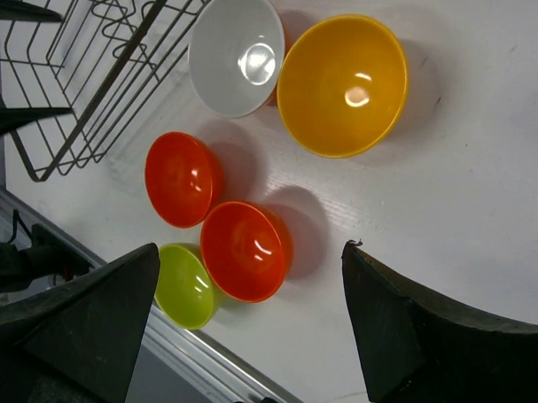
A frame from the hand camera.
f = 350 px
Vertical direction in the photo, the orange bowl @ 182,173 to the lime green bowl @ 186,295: down.
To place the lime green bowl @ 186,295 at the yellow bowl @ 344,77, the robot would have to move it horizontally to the right in the image.
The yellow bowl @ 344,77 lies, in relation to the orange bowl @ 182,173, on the right side of it in the image.
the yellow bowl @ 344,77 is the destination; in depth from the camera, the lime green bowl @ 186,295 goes closer
